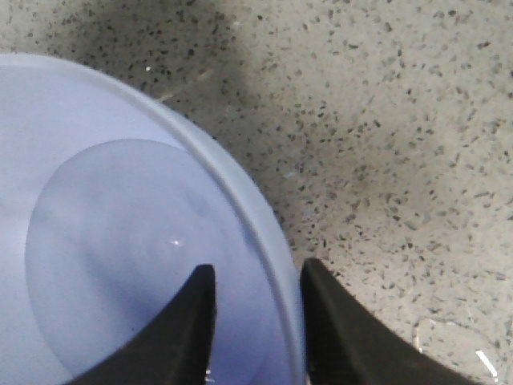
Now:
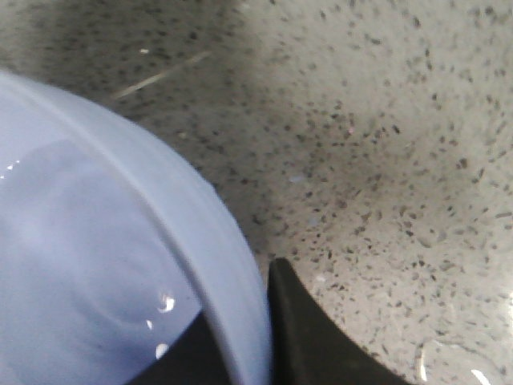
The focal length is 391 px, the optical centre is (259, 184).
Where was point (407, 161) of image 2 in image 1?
[389, 151]
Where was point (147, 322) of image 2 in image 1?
hidden
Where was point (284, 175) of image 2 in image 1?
[278, 172]
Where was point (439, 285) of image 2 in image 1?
[428, 264]
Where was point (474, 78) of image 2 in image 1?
[443, 72]
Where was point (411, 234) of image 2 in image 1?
[398, 219]
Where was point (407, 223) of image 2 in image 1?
[393, 208]
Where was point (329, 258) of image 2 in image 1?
[324, 247]
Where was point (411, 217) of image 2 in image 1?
[396, 203]
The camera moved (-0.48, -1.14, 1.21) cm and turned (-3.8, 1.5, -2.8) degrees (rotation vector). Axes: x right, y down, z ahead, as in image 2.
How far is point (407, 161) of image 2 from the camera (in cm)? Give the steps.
Same point in image 1: (389, 151)
Lens distortion: small
With the camera's turn undone = (389, 151) rotated by (3.8, -1.5, 2.8) degrees = (381, 131)
Parallax in y = 131 - 161 = -30 px
Pixels from centre = 131 - 184 = -53 px
Depth = (focal length · move down - pixels from centre · move ahead) / parallax = (391 · (-1.14) - (-53) · 1.21) / (-30) = (-445.74 - (-64.13)) / (-30) = -381.61 / (-30) = 12.7 cm
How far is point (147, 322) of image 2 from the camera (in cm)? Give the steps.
Same point in image 1: hidden, so can't triangulate
Depth ≈ 14.7 cm
